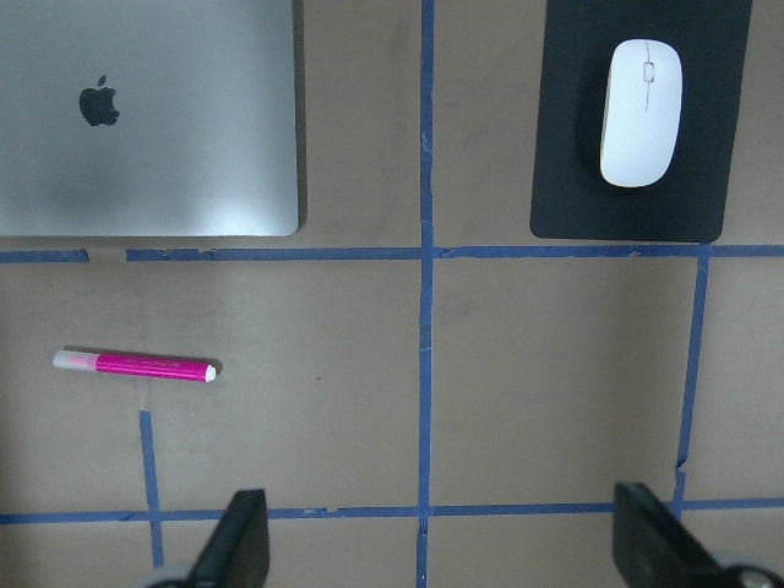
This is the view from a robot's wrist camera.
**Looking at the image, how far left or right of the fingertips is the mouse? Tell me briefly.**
0.180 m right, roughly.

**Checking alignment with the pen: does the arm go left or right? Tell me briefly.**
For the pen, it's left.

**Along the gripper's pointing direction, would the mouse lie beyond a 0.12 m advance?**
Yes

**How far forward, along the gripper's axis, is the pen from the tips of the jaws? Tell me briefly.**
The pen is 0.321 m ahead.

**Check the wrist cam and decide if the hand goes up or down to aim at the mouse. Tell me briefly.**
The answer is up.

